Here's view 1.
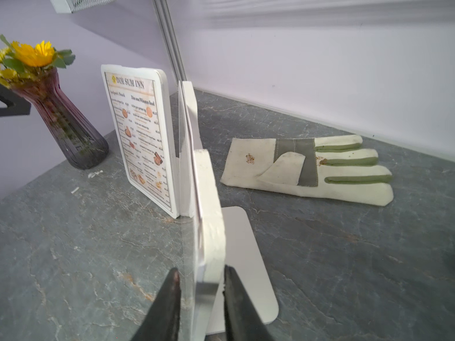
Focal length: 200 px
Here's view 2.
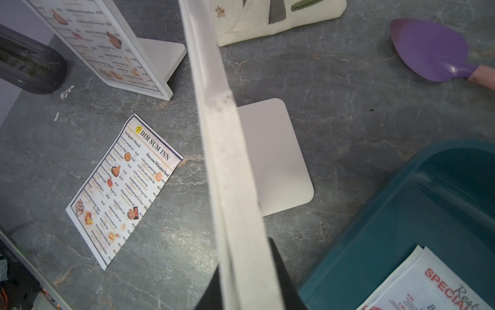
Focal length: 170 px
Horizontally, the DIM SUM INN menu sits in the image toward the left.
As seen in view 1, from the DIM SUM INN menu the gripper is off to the right.
